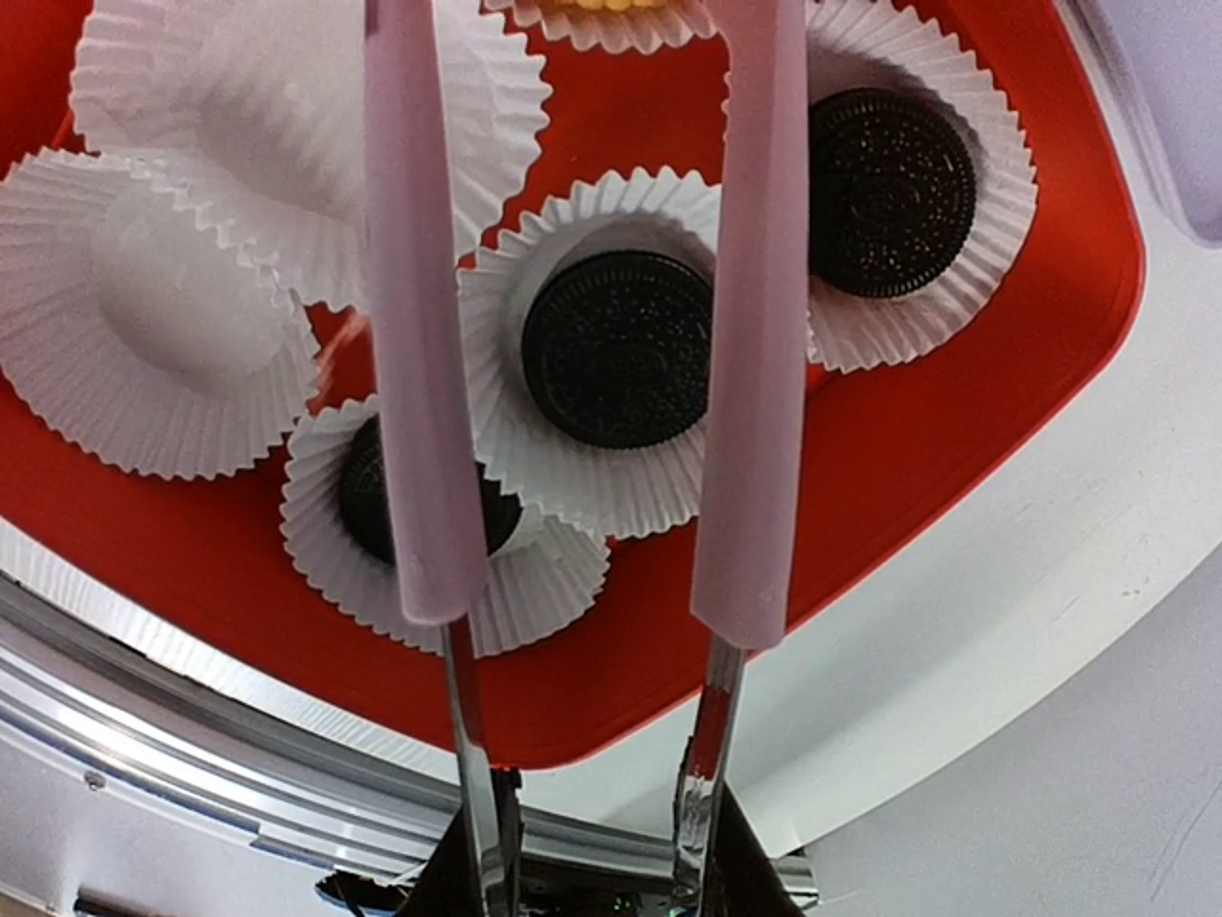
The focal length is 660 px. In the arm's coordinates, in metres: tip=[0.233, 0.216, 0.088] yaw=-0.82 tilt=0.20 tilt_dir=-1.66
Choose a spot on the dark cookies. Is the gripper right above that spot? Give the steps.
Dark cookies: pixel (617, 348)
Where the gripper would land: (544, 475)
Offset right in the image ≈ 0.017 m
Offset up in the image ≈ 0.037 m
Image right, in the arm's axes = (cos(yaw), sin(yaw)) = (cos(-0.82), sin(-0.82)) = (0.682, -0.731)
Image up, in the arm's axes = (-sin(yaw), cos(yaw)) = (0.731, 0.682)
Move = offset right × image right + offset up × image up = 0.017 × (0.682, -0.731) + 0.037 × (0.731, 0.682) = (0.039, 0.013) m
Target = tip + move = (0.233, 0.216) + (0.039, 0.013) = (0.272, 0.229) m
Distance to move = √(0.039² + 0.013²) = 0.041 m
Lined up (within 0.02 m)? 0.041 ≥ 0.02, so no
